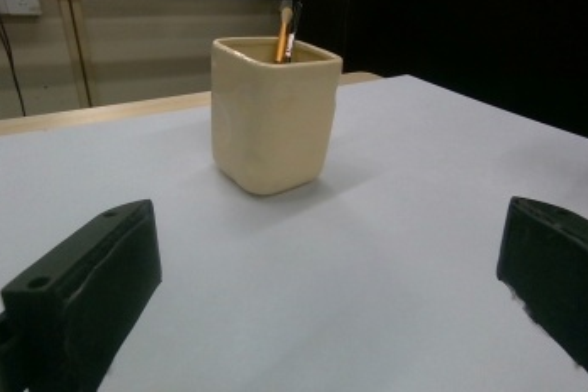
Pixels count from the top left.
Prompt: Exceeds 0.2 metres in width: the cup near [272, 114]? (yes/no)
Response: No

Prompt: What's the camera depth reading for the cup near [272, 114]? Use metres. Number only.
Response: 0.256

